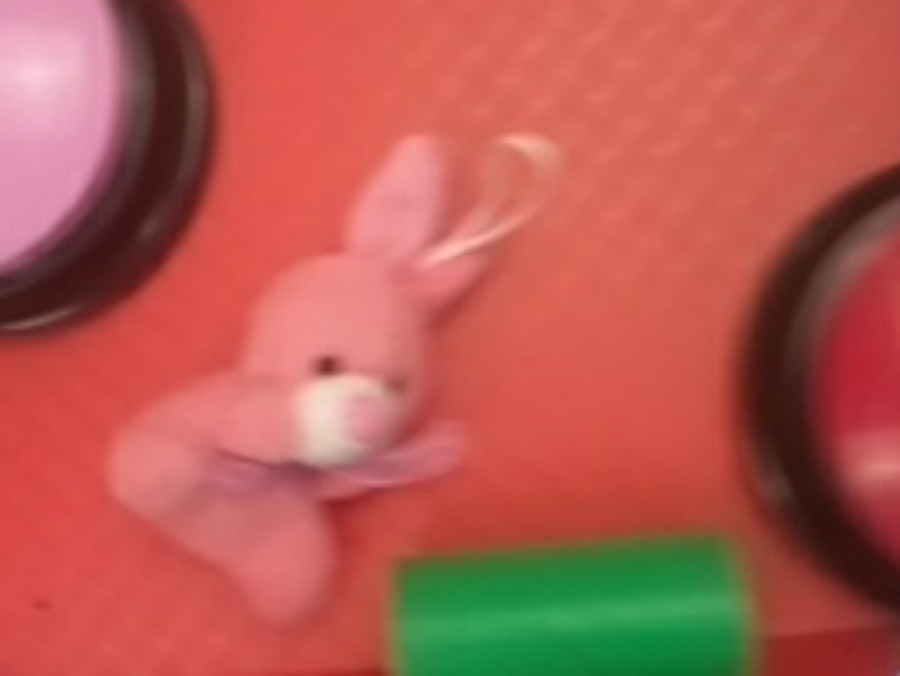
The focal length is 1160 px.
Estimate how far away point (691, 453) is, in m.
0.219
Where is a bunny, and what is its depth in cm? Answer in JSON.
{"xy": [232, 467], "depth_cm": 19.8}
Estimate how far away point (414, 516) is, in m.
0.222
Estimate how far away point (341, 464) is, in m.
0.196
